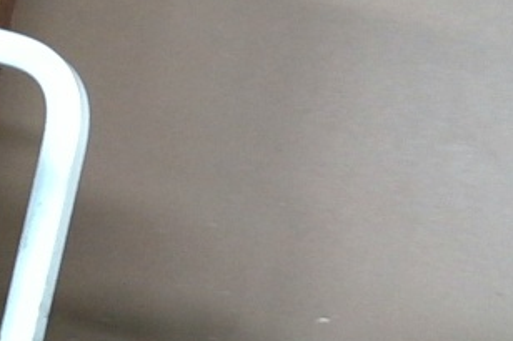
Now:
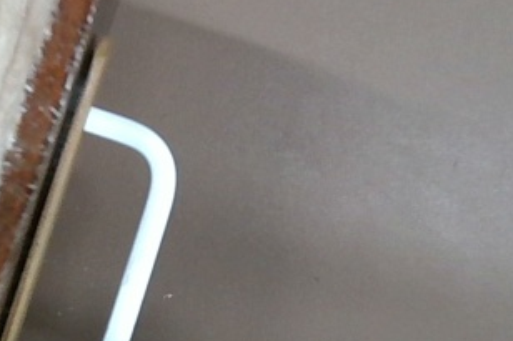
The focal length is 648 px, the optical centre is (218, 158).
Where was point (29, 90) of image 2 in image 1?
moved
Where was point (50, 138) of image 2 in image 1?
moved
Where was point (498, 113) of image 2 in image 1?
out of view
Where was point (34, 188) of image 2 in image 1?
moved
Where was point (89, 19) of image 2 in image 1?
moved
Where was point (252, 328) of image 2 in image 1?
out of view
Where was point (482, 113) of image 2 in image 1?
out of view
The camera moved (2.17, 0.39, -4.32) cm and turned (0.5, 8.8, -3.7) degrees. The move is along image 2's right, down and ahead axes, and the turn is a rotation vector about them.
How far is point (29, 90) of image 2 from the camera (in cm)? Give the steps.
Match in image 1: it moved, so can't triangulate
Depth ≈ 14.3 cm
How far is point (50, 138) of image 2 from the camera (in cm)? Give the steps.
Match in image 1: it moved, so can't triangulate
Depth ≈ 14.4 cm
